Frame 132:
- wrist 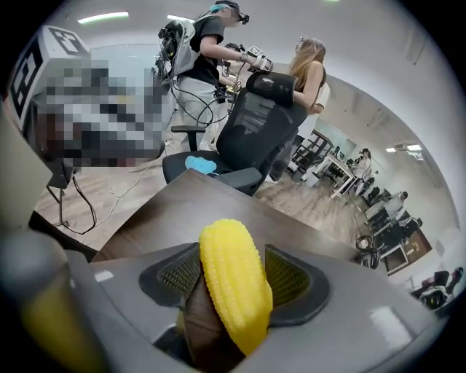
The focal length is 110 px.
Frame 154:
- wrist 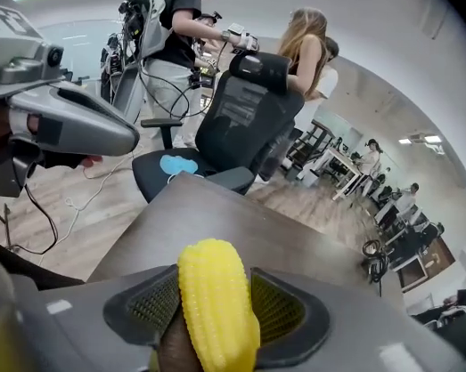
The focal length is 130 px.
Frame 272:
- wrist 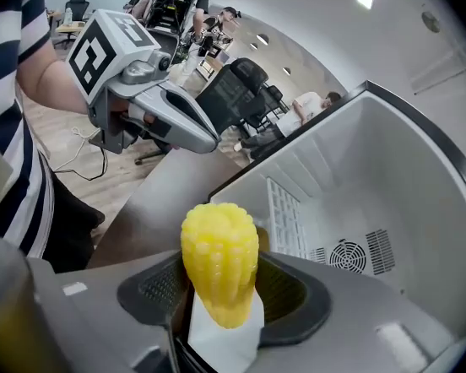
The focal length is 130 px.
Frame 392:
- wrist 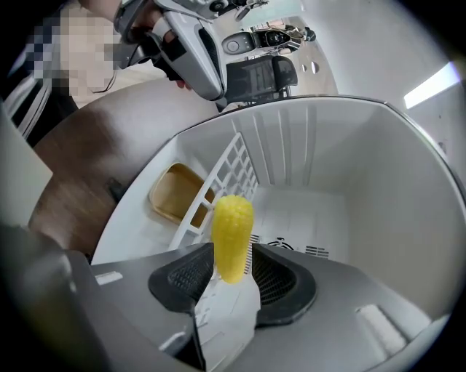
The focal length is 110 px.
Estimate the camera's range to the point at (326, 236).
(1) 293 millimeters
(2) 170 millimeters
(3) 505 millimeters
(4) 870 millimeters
(2) 170 millimeters
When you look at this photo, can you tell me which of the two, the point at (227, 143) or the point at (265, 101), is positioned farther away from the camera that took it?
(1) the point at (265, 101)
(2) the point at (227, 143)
(2) the point at (227, 143)
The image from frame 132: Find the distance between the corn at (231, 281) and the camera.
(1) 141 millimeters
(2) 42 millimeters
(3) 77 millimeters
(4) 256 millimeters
(3) 77 millimeters
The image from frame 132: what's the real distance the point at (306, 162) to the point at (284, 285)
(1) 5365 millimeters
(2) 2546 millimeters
(2) 2546 millimeters
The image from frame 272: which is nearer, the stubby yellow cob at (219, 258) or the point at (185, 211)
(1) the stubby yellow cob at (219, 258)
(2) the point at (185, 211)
(1) the stubby yellow cob at (219, 258)
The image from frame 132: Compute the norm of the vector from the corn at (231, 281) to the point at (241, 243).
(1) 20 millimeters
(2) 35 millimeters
(2) 35 millimeters
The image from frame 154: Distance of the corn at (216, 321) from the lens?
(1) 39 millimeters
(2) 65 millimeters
(2) 65 millimeters
